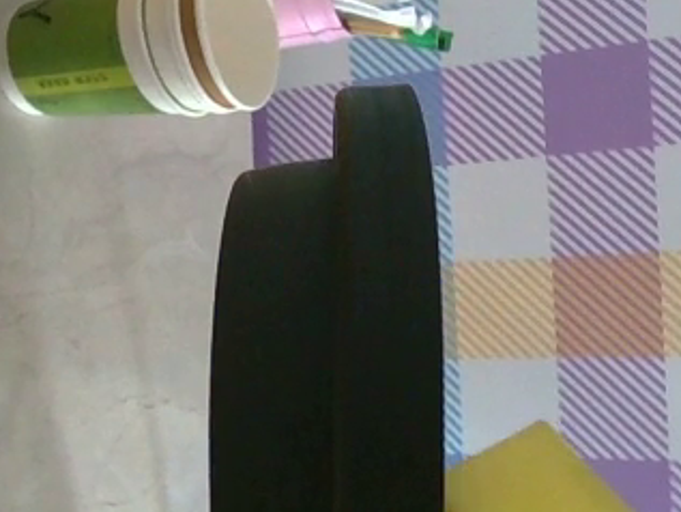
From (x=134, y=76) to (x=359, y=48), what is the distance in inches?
15.76

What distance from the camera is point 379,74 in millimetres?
793

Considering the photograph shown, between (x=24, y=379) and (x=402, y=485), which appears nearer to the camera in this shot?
(x=402, y=485)

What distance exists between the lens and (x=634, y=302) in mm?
718

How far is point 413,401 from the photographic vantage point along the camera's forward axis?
67 millimetres

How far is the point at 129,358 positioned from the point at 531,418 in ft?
1.204

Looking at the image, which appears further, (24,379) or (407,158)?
(24,379)

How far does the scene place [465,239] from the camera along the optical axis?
76.7 cm

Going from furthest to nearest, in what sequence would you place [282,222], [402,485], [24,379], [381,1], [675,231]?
1. [675,231]
2. [381,1]
3. [24,379]
4. [282,222]
5. [402,485]

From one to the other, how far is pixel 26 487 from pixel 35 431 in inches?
1.25

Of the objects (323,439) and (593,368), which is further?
(593,368)

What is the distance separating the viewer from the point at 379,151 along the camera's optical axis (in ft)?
0.255

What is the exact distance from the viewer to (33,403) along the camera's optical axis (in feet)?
1.595

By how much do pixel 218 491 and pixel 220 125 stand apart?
65.4cm

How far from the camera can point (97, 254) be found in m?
0.548

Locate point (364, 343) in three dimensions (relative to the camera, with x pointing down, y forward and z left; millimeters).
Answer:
(7, 68, -2)

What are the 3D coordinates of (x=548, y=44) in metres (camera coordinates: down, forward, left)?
(-0.184, 0.739, -0.181)

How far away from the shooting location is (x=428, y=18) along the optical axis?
1.727 ft

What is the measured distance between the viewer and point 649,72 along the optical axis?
709 millimetres

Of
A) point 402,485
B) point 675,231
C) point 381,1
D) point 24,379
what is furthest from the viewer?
point 675,231

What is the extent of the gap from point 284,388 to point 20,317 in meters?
0.439

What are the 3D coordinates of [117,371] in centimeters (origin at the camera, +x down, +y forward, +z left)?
(7.7, 56.2, 15.0)

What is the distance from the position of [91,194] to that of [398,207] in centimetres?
50.3
